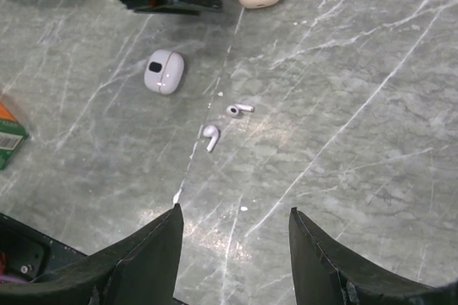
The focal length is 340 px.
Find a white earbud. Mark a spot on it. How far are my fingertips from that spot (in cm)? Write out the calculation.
Where the fingertips would meet: pixel (234, 217), depth ~ 14.9 cm
White earbud: pixel (210, 132), depth ~ 40.6 cm
Forward = object depth - fingertip depth = 40.6 - 14.9 = 25.7 cm
Right of the fingertips ~ -3.8 cm
Down from the fingertips ~ -7.0 cm
Distance = sqrt(forward**2 + right**2 + down**2) = sqrt(25.7**2 + (-3.8)**2 + (-7.0)**2) = 26.9 cm
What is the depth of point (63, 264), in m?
0.46
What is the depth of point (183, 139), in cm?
42.5
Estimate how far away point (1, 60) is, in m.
0.51
